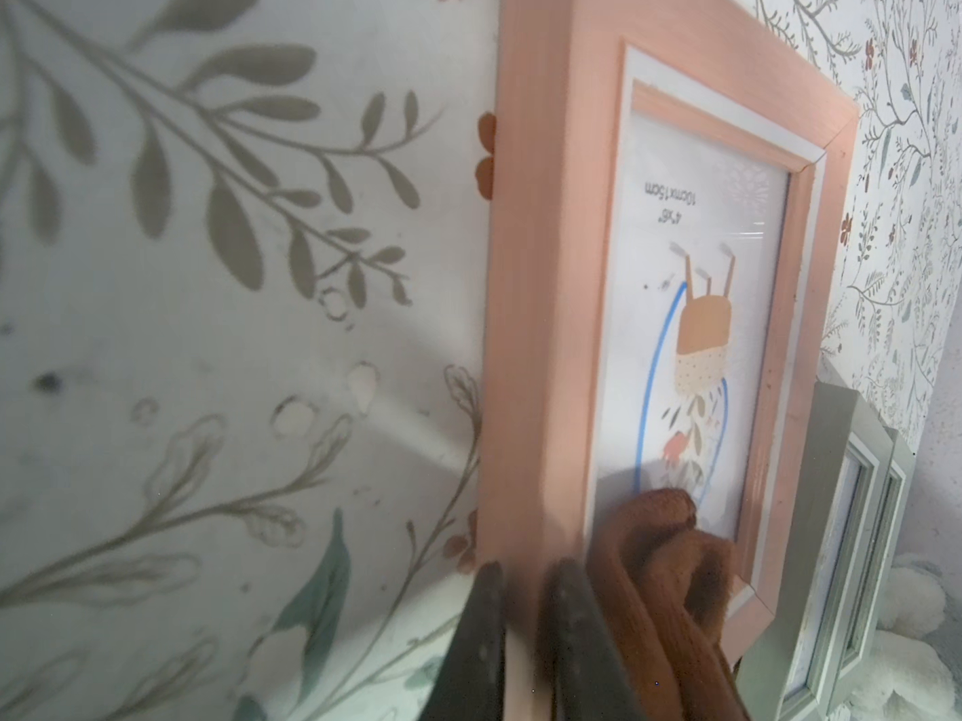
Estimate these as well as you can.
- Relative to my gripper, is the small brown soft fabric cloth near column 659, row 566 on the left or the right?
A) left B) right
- B)
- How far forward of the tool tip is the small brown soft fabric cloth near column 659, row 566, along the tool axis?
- 1.4cm
